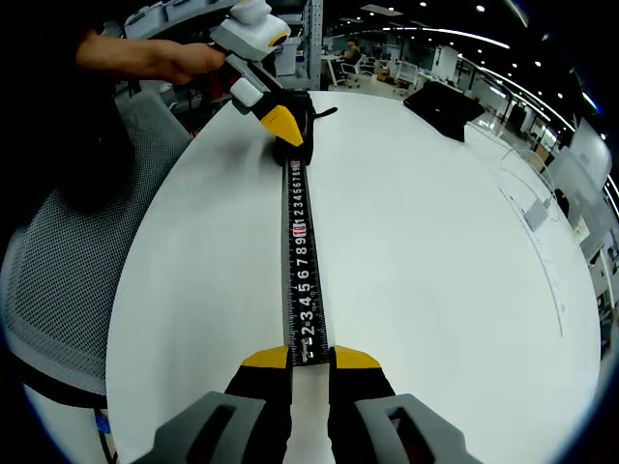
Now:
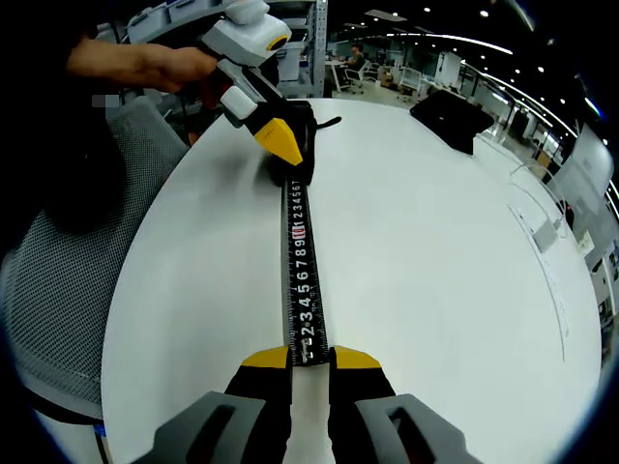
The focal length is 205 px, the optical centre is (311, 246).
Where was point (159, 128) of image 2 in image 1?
[164, 118]
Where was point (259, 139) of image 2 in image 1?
[265, 124]
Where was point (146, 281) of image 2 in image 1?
[155, 255]
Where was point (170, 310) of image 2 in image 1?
[179, 278]
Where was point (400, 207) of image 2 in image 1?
[393, 185]
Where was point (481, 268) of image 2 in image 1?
[472, 240]
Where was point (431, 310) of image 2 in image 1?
[425, 274]
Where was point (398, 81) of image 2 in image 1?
[395, 75]
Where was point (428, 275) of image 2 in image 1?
[421, 243]
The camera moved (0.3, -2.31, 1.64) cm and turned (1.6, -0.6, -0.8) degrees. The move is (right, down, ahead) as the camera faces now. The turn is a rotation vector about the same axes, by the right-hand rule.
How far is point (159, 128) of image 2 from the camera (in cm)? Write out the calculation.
Same point in image 1: (164, 118)
Lens distortion: too large to triangulate
Depth by eye ~ 23.7 cm
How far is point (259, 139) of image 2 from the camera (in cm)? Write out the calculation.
Same point in image 1: (265, 124)
Lens distortion: too large to triangulate
Depth by eye ~ 16.9 cm
